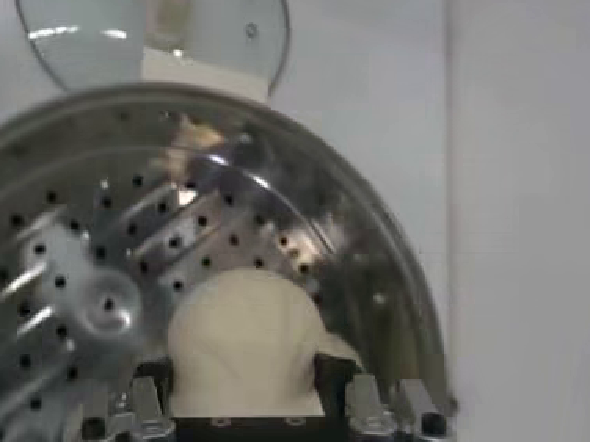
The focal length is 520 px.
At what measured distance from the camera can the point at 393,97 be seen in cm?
62.8

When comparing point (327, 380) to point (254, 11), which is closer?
point (327, 380)

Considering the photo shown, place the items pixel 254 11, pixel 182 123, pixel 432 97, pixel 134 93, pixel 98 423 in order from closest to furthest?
pixel 98 423, pixel 134 93, pixel 182 123, pixel 254 11, pixel 432 97

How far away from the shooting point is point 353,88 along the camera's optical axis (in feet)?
1.993

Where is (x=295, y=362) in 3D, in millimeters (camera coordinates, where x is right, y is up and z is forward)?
(0, -62, 225)

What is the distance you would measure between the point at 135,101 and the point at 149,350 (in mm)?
144

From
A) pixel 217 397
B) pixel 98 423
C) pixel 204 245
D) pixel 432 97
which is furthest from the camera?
pixel 432 97

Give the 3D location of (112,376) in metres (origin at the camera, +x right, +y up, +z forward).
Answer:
(-0.106, -0.091, 0.285)

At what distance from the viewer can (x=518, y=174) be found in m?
0.566

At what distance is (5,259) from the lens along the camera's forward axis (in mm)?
275

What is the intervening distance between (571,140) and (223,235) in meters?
0.361

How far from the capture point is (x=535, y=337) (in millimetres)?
509

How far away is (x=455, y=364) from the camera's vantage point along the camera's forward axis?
1.891 feet

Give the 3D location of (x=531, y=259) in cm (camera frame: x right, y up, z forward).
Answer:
(22.4, -3.8, 53.2)

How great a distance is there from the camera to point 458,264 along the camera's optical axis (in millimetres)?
604

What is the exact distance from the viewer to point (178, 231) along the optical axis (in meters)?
0.327

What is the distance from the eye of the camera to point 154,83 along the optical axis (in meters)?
0.268

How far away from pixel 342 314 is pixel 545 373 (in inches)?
10.25

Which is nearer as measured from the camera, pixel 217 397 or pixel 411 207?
pixel 217 397

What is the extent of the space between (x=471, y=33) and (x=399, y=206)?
240 millimetres

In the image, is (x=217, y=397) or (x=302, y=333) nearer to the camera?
(x=217, y=397)

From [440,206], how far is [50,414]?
47.6 cm

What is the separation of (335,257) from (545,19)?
1.304ft
